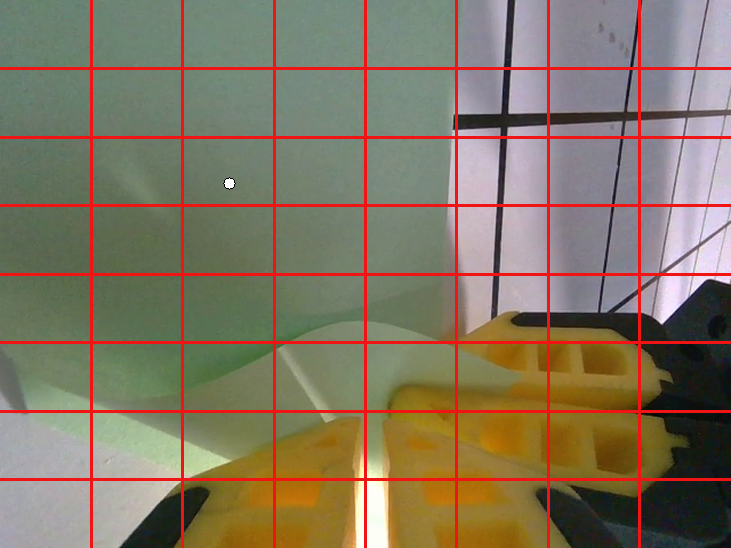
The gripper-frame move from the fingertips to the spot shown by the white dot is 3 cm left, 5 cm up and 1 cm forward.
